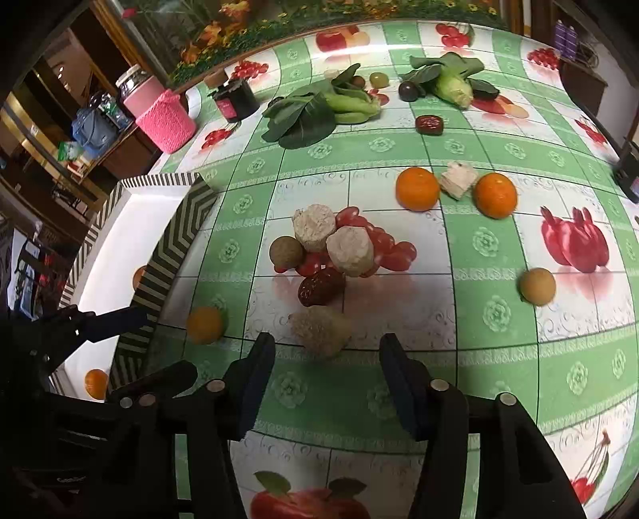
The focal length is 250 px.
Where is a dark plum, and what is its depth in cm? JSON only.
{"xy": [409, 90], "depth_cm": 20.8}
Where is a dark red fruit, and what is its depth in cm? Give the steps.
Pixel: (321, 286)
Endpoints: (299, 300), (343, 276)
Span in pixels = √((343 − 299)² + (300 − 276)²) = 50 px
Physical span ≈ 3.0 cm
Distance = focal length × physical span ÷ span in pixels = 250 × 3.0 ÷ 50 = 15.0 cm
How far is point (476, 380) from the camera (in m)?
0.110
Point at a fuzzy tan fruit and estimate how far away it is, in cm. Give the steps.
Pixel: (321, 331)
Endpoints: (302, 310), (342, 349)
Span in pixels = √((342 − 302)² + (349 − 310)²) = 56 px
Physical span ≈ 3.0 cm
Distance = focal length × physical span ÷ span in pixels = 250 × 3.0 ÷ 56 = 13.4 cm
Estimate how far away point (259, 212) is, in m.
0.200
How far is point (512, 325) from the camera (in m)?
0.115
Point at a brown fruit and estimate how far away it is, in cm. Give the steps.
Pixel: (286, 251)
Endpoints: (279, 237), (294, 268)
Span in pixels = √((294 − 279)² + (268 − 237)²) = 34 px
Physical span ≈ 2.2 cm
Distance = focal length × physical span ÷ span in pixels = 250 × 2.2 ÷ 34 = 16.2 cm
